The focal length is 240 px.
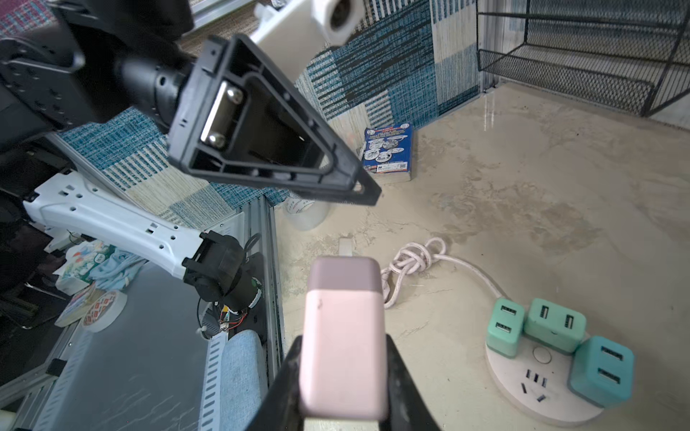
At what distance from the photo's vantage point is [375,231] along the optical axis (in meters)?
0.47

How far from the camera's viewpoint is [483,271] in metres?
0.35

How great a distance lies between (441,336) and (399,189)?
11.37 inches

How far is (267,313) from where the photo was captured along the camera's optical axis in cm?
44.1

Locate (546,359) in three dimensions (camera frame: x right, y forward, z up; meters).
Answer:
(0.206, 0.244, -0.138)

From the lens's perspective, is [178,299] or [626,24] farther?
[178,299]

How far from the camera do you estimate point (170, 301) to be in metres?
0.55

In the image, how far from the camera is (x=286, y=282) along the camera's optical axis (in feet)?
1.54

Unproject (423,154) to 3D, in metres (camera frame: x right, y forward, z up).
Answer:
(0.193, 0.573, 0.128)

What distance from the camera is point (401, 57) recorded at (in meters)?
0.61

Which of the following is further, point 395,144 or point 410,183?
point 395,144

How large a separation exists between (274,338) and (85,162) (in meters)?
0.57

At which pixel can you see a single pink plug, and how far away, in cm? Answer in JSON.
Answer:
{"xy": [343, 336], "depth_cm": 7.3}

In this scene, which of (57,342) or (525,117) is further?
(57,342)

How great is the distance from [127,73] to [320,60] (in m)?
0.47

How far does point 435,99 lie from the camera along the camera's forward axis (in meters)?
0.70

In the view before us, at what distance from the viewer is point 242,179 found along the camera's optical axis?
121 mm

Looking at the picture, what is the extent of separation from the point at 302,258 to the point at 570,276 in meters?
0.42
